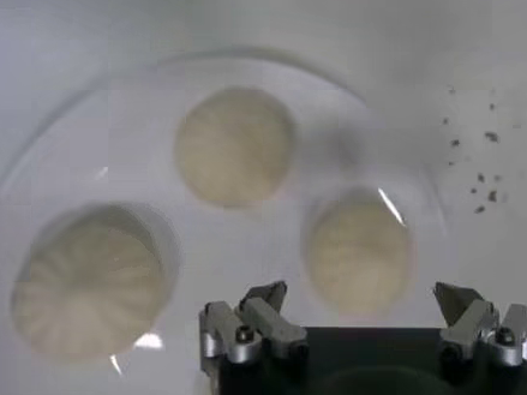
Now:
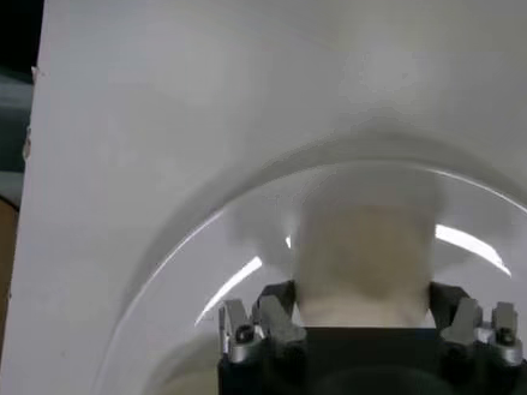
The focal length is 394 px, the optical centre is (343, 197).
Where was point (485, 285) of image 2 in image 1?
[332, 164]
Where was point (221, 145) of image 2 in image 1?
[104, 49]
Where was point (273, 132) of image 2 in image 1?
[153, 42]
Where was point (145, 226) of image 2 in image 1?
[27, 115]
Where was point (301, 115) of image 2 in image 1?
[179, 30]
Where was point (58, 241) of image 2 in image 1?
out of view
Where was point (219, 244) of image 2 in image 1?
[103, 123]
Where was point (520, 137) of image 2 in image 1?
[356, 60]
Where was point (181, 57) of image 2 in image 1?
out of view
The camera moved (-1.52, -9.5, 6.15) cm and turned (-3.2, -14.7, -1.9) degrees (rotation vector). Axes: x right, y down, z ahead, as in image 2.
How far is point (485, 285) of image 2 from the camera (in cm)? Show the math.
In image 1: (332, 164)
Lens distortion: small
Corrected for the turn = (332, 164) rotated by (3.2, 14.7, 1.9) degrees = (436, 142)
Disparity in y = 142 - 285 = -143 px
Pixels from centre = 142 - 197 = -55 px
Depth = (focal length * move down - pixels from centre * move ahead) / disparity = (394 * (-9.5) - (-55) * 6.15) / (-143) = (-3743 - (-338.25)) / (-143) = -3404.75 / (-143) = 23.8 cm
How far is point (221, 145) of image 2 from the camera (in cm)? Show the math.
In image 1: (104, 49)
Lens distortion: small
Corrected for the turn = (104, 49) rotated by (3.2, 14.7, 1.9) degrees = (227, 35)
Disparity in y = 35 - 145 = -110 px
Pixels from centre = 35 - 197 = -162 px
Depth = (focal length * move down - pixels from centre * move ahead) / disparity = (394 * (-9.5) - (-162) * 6.15) / (-110) = (-3743 - (-996.3)) / (-110) = -2746.7 / (-110) = 25.0 cm
